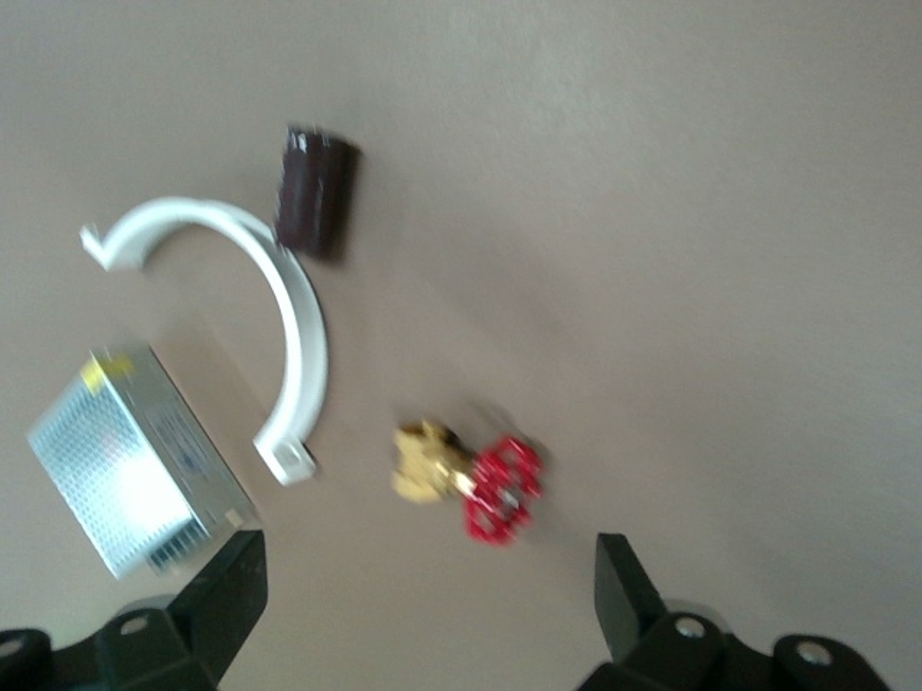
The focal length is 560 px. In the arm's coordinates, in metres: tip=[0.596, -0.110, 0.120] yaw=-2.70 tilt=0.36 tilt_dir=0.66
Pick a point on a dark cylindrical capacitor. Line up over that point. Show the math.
Dark cylindrical capacitor: pixel (316, 192)
Spot straight below the gripper: (517, 452)
Offset right in the picture ≈ -0.103 m
Offset up in the picture ≈ 0.123 m
Picture right, in the arm's axes = (cos(yaw), sin(yaw)) = (cos(-2.70), sin(-2.70)) = (-0.904, -0.427)
Picture up, in the arm's axes = (-sin(yaw), cos(yaw)) = (0.427, -0.904)
Move = offset right × picture right + offset up × picture up = -0.103 × (-0.904, -0.427) + 0.123 × (0.427, -0.904) = (0.146, -0.067) m
Target = tip + move = (0.596, -0.110) + (0.146, -0.067) = (0.742, -0.177) m
Distance to move = √(0.146² + (-0.067)²) = 0.161 m
Lined up already (within 0.02 m)? 0.161 ≥ 0.02, so no
